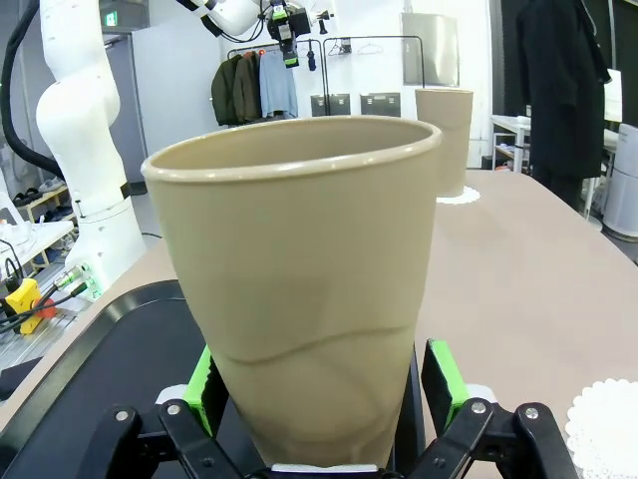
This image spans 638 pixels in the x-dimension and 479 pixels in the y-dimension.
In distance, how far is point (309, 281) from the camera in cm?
6.9

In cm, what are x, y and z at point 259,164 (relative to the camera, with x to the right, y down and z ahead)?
(-2.0, -2.9, 11.7)

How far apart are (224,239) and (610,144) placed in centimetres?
321.1

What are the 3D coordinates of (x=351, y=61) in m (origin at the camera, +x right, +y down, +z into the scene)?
(0.325, -1.984, 3.435)

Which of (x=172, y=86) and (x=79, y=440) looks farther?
(x=172, y=86)

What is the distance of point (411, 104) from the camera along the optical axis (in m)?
3.595

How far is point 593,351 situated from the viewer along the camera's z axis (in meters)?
0.206

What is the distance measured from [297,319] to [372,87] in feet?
12.865

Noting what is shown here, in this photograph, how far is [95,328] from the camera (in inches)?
10.49

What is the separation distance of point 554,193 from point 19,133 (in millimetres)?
3866

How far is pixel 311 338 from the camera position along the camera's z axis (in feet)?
0.255

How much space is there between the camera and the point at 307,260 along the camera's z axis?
66 mm

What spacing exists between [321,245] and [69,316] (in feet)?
2.208

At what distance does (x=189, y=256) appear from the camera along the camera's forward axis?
0.239ft

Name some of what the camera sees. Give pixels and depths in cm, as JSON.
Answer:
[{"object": "cup", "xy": [309, 289], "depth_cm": 7.0}, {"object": "bare coaster", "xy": [603, 424], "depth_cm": 15.2}]

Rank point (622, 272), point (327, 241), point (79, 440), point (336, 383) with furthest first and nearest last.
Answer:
point (622, 272) > point (79, 440) > point (336, 383) > point (327, 241)

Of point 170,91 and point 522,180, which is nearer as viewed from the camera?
point 522,180

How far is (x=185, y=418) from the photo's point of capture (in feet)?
0.283
